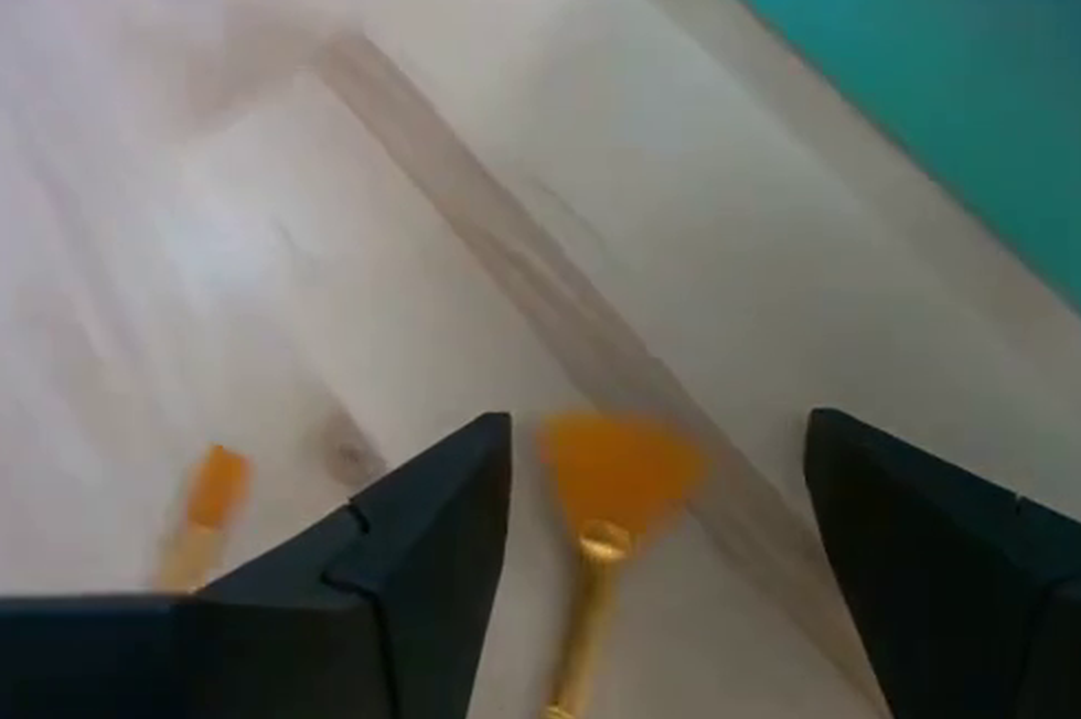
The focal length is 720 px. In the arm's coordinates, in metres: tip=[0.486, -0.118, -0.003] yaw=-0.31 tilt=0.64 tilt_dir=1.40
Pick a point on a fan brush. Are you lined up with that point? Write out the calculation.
Fan brush: pixel (609, 512)
Where the gripper would land if lowered straight down: (675, 448)
Error right in the picture ~ -0.010 m
Error up in the picture ~ -0.011 m
Picture right, in the arm's axes = (cos(yaw), sin(yaw)) = (cos(-0.31), sin(-0.31)) = (0.952, -0.305)
Picture up, in the arm's axes = (-sin(yaw), cos(yaw)) = (0.305, 0.952)
Move = error right * picture right + error up * picture up = -0.010 * (0.952, -0.305) + (-0.011) * (0.305, 0.952) = (-0.013, -0.007) m
Goal = tip + move = (0.486, -0.118) + (-0.013, -0.007) = (0.473, -0.125) m
Distance to move = sqrt((-0.013)**2 + (-0.007)**2) = 0.015 m
Lined up (within 0.02 m)? 0.015 < 0.02, so yes
